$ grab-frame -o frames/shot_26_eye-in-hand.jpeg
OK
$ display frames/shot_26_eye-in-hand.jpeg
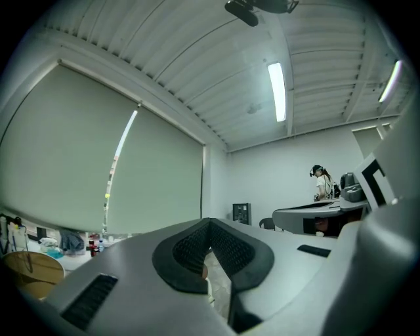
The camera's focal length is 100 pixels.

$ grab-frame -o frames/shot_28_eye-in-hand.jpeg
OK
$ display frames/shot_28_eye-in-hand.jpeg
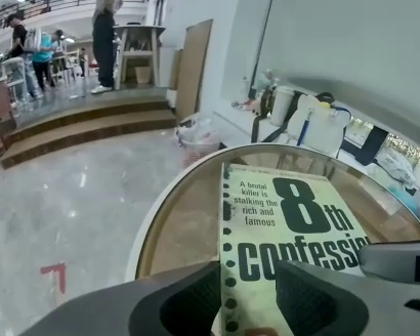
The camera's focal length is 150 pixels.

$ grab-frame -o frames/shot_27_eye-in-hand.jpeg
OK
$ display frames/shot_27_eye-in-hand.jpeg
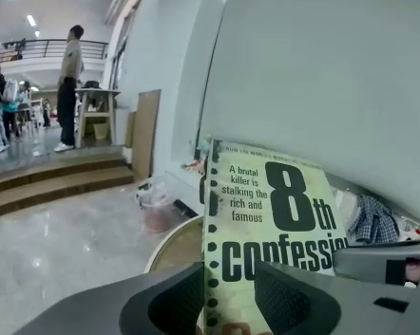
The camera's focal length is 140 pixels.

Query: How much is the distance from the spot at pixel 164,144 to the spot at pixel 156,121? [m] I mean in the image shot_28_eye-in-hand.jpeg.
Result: 0.39 meters
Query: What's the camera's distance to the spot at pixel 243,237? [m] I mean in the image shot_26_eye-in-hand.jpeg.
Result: 0.07 meters
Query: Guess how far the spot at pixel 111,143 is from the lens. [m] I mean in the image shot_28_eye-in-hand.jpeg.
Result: 1.33 meters
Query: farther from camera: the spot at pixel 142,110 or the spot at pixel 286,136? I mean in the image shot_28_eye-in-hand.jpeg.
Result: The spot at pixel 142,110
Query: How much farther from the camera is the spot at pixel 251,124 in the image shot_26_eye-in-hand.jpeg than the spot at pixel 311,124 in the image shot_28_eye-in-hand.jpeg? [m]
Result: 1.75 meters
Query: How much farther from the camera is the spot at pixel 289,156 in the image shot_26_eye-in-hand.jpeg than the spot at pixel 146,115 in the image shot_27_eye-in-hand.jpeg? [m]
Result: 0.69 meters
